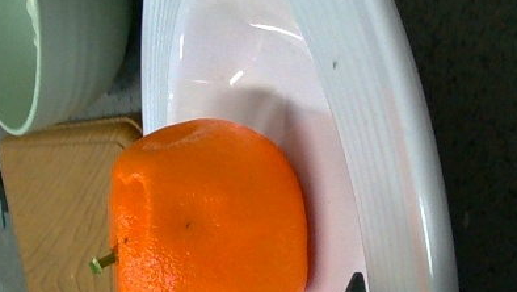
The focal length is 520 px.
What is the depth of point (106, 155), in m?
0.304
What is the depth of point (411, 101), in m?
0.063
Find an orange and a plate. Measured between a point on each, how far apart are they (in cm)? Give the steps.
Orange: pixel (207, 211), depth ≈ 13.9 cm
Plate: pixel (274, 36), depth ≈ 15.0 cm
Gap in the image plane ≈ 5.2 cm
Depth gap = 15.0 - 13.9 = 1.1 cm
Straight-line distance = sqrt(gap in the image plane^2 + depth gap^2) = sqrt(5.2^2 + 1.1^2) = 5.3 cm
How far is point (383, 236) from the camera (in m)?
0.075
